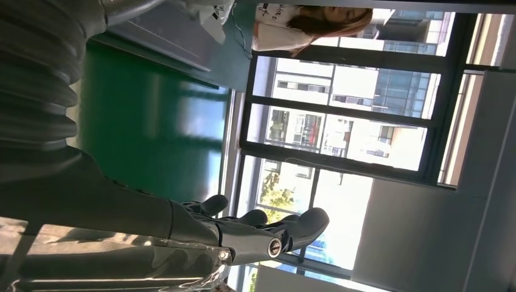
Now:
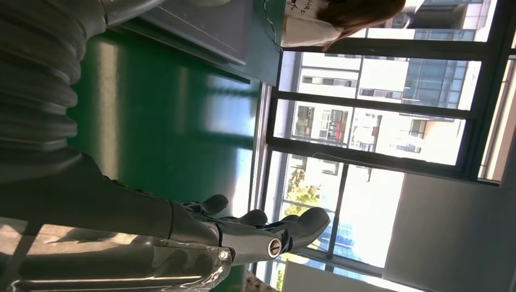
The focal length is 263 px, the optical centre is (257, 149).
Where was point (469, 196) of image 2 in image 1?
[430, 199]
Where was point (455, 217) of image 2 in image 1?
[418, 219]
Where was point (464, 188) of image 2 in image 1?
[426, 193]
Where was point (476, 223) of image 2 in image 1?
[436, 225]
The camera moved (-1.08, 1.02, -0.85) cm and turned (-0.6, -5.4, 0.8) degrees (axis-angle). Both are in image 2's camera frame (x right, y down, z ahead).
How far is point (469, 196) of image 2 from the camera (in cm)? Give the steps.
Match in image 1: (430, 199)
Lens distortion: small
Without the rotation = (430, 199) rotated by (0.6, 5.4, -0.8) degrees = (468, 197)
Parallax in x = 468 - 469 = -1 px, too small to triangulate
Depth ≈ 224.3 cm
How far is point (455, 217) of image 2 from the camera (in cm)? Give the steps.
Match in image 1: (418, 219)
Lens distortion: small
Without the rotation = (418, 219) rotated by (0.6, 5.4, -0.8) degrees = (455, 218)
Parallax in y = 218 - 217 = 1 px, too small to triangulate
Depth ≈ 228.8 cm
